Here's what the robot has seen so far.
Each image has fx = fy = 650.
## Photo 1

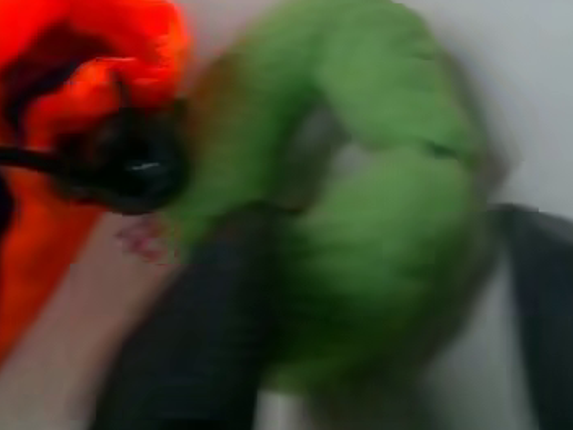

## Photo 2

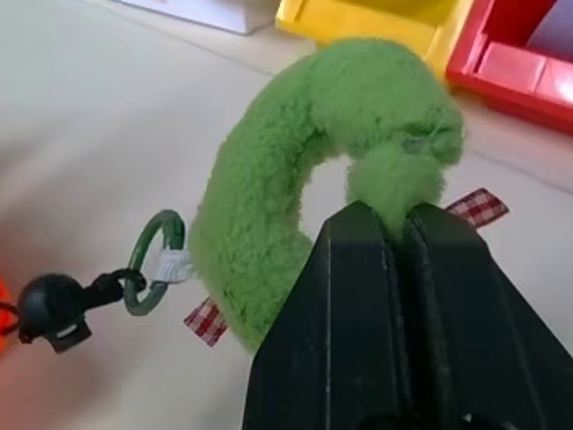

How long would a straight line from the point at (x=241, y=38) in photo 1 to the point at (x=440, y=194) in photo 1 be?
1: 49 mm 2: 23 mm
1

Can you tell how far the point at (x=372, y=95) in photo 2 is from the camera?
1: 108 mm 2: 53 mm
1

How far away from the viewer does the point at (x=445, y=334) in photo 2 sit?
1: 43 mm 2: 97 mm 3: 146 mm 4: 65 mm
4

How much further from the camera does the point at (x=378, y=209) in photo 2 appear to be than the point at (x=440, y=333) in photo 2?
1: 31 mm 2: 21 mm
1

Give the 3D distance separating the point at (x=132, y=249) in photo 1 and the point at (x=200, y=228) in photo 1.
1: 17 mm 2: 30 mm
2

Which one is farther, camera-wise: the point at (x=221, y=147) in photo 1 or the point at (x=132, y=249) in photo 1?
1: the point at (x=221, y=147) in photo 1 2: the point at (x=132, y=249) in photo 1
2

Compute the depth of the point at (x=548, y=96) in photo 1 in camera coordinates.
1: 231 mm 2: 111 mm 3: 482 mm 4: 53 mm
2

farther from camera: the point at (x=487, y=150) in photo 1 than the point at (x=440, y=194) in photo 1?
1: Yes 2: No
1

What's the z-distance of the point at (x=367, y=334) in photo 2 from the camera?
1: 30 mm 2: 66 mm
2

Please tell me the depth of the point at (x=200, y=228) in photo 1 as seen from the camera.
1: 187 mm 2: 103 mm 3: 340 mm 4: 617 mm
2

